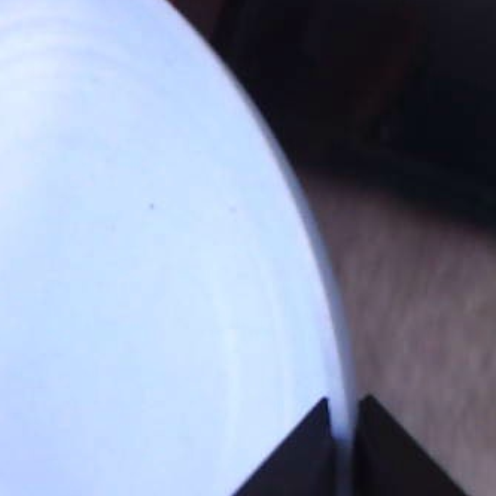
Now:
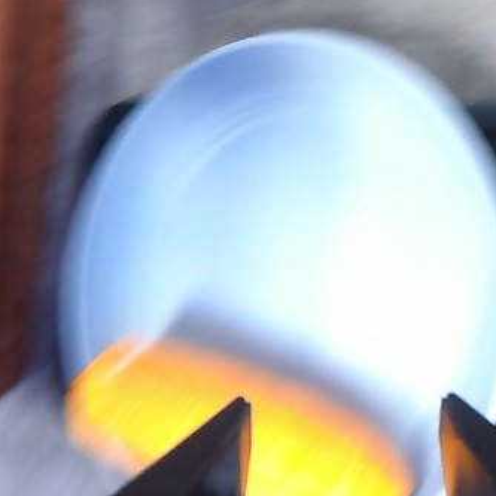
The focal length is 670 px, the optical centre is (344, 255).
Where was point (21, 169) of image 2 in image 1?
out of view
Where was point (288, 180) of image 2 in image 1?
out of view
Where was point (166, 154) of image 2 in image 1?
out of view
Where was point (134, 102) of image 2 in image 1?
out of view
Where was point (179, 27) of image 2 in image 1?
out of view
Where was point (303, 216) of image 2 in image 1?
out of view
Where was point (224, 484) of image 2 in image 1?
on the gripper
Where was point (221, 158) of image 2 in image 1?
out of view
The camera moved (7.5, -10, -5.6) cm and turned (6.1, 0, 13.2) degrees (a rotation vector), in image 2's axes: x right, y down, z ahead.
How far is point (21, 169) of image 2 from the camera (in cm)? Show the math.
In image 1: out of view, so can't triangulate
Depth by eye ≈ 33.1 cm
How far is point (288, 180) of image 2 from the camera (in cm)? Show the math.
In image 1: out of view, so can't triangulate
Depth by eye ≈ 26.8 cm
